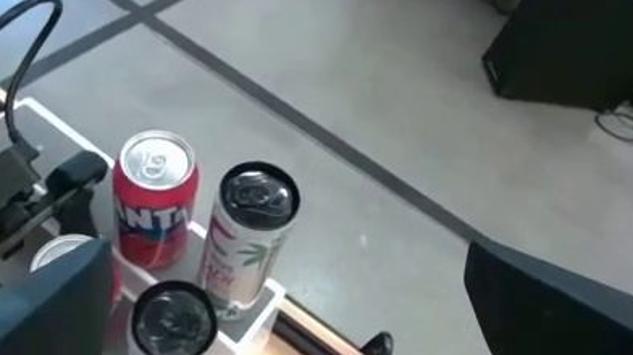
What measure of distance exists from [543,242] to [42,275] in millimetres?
2076

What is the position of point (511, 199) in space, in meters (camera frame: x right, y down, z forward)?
(0.718, 0.081, 2.060)

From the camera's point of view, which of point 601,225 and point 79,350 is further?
point 601,225

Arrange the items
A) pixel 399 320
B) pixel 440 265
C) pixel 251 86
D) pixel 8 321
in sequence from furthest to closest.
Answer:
pixel 251 86 → pixel 440 265 → pixel 399 320 → pixel 8 321

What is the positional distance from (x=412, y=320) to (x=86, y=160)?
53.28 inches

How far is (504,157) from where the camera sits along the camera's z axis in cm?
218.9

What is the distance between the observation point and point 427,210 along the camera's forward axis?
74.66 inches

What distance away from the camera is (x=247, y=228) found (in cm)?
33.1

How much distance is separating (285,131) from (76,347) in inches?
73.24

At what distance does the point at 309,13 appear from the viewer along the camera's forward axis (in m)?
2.407

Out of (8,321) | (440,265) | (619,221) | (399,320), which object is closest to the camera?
(8,321)

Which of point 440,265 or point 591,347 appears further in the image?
point 440,265

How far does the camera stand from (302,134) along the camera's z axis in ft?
6.379

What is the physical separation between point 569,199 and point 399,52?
3.019ft

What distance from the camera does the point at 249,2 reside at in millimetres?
2340

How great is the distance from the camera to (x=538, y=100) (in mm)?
2466

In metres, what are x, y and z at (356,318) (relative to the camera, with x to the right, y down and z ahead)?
(0.111, 0.412, 1.559)

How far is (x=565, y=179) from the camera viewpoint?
2212mm

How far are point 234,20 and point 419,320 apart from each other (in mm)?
1427

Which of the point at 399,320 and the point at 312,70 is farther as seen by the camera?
the point at 312,70

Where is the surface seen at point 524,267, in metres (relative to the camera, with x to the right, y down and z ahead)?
(0.036, 0.016, 0.096)

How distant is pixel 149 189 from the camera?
36.2 centimetres

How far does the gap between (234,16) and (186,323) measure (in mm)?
2101
